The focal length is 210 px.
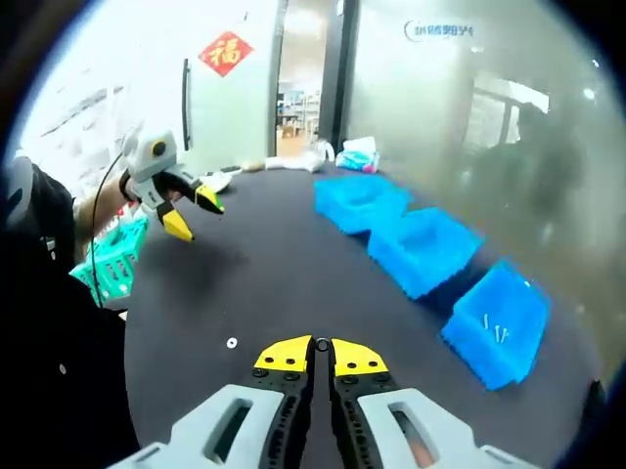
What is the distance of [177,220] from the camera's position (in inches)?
8.15

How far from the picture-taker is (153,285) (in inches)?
8.20

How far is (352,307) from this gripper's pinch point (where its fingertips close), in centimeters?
10.1

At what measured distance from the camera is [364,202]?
0.45 meters

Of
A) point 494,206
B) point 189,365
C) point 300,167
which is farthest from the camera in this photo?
point 300,167

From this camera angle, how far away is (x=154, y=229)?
0.31 m

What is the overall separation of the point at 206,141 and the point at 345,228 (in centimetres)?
162.0

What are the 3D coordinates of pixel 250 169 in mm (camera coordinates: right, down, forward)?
(-219, -218, 582)

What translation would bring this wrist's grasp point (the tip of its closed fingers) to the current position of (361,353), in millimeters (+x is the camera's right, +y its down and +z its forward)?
(7, -2, -42)

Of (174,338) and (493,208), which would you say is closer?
(174,338)

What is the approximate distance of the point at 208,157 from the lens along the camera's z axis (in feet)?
4.72

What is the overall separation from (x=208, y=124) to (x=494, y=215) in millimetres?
1826

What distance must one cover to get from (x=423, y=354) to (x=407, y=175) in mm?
541

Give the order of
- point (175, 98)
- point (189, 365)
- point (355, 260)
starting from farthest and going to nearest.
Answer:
1. point (175, 98)
2. point (355, 260)
3. point (189, 365)

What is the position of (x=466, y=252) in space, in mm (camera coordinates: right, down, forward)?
(205, 17, 244)

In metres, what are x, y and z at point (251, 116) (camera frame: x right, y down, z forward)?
(-0.569, -0.999, 1.383)

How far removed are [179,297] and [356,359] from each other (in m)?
0.23

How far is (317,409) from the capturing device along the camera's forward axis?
129 mm

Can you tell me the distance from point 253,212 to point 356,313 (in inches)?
10.76

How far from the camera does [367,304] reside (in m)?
0.23

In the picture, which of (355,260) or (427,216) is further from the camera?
(427,216)

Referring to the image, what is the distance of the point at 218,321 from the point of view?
18.9 centimetres

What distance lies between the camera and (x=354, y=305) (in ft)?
0.74

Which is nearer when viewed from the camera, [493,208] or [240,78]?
[493,208]

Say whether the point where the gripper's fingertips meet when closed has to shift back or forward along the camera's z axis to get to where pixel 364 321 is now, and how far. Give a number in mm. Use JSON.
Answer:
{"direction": "forward", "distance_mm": 81}

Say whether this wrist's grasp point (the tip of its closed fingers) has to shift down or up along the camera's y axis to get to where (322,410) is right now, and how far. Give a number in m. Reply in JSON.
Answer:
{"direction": "down", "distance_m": 0.086}

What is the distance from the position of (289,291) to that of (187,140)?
1.68m
